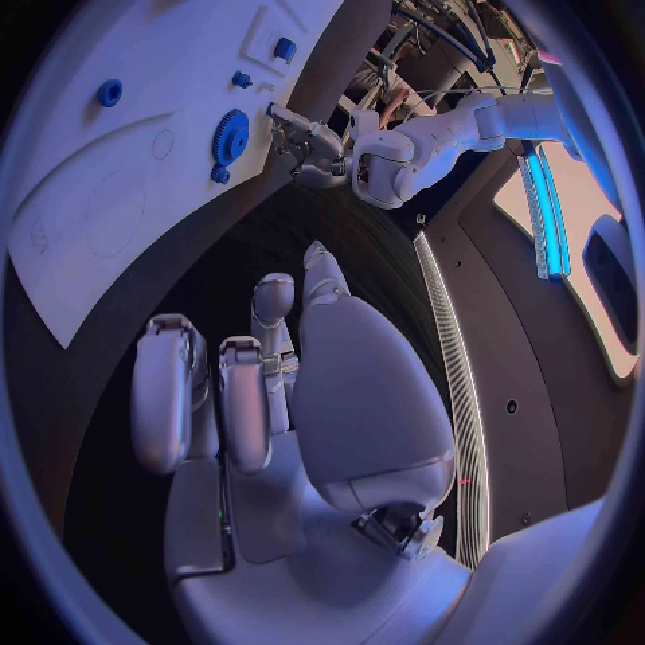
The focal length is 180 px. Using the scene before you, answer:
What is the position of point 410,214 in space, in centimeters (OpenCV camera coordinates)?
(146.0, -134.6, 241.9)

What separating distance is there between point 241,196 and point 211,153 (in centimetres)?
16.4

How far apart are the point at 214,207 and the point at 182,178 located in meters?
0.115

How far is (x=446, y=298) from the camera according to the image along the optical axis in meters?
1.563

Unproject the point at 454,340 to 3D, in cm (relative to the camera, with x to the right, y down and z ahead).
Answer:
(119.8, 13.0, 130.3)

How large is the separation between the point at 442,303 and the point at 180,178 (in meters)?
2.041

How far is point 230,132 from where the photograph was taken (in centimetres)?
15.3

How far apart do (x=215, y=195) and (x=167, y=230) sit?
0.094 m

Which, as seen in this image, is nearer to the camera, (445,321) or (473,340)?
(473,340)

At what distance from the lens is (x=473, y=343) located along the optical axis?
3.704ft

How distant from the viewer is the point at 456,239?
1739 millimetres

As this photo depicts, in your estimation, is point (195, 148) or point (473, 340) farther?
point (473, 340)

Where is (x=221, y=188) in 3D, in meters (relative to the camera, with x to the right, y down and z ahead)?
(-0.146, -0.163, 0.225)

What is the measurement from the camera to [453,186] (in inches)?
79.12

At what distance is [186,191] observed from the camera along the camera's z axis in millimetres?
158

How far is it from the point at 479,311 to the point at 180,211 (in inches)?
72.83

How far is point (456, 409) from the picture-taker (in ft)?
3.432

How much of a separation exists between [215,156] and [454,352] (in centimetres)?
172.6

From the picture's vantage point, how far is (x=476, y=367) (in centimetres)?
103.3

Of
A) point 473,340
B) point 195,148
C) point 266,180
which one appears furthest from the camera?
point 473,340

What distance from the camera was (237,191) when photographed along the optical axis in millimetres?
287

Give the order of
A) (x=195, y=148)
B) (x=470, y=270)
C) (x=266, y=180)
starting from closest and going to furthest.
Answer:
(x=195, y=148) → (x=266, y=180) → (x=470, y=270)

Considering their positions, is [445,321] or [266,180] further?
[445,321]
